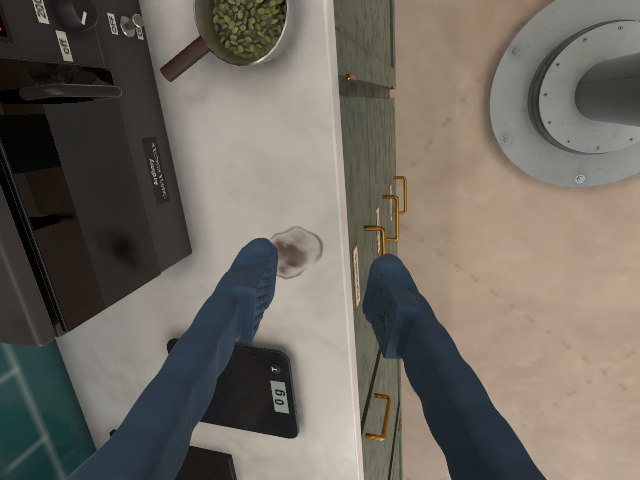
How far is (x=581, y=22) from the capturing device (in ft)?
3.271

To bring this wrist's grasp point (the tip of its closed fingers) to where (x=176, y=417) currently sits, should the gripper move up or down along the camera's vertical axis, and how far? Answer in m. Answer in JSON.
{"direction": "down", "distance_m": 0.022}

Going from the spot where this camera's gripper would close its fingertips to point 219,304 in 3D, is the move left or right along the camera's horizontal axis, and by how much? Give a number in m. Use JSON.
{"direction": "left", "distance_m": 0.034}

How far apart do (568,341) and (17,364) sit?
159.6 centimetres

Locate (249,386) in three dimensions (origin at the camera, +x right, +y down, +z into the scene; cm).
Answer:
(-11.2, 23.3, 59.2)

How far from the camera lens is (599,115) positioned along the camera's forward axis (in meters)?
0.873

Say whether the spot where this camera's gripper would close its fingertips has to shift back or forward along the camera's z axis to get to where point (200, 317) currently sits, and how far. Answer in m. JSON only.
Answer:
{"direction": "back", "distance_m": 0.059}

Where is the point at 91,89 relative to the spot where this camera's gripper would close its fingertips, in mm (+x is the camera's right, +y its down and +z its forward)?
(-205, -153, 156)

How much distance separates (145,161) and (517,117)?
107.3 cm

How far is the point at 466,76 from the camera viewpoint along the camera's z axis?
3.790 ft

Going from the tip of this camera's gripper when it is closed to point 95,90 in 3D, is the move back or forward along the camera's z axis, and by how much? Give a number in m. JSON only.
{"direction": "forward", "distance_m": 0.160}

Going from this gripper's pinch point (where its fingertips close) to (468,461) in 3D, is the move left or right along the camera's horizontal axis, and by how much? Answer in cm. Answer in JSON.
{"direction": "right", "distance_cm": 3.6}

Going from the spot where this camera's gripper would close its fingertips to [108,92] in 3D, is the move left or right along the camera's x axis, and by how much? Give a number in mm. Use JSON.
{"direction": "left", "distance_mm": 200}

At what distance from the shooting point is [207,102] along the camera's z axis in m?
0.468

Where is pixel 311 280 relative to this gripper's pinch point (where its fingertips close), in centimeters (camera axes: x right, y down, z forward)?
(-1.2, 3.8, 33.7)

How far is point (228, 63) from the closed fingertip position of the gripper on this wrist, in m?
0.331

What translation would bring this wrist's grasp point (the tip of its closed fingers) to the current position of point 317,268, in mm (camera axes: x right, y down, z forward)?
(-4, 20, 328)

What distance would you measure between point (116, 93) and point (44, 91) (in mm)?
66

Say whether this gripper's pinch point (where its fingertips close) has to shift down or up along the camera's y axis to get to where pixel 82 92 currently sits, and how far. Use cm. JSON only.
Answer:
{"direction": "up", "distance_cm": 14.7}

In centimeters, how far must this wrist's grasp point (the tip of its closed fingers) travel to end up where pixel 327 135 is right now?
29.9
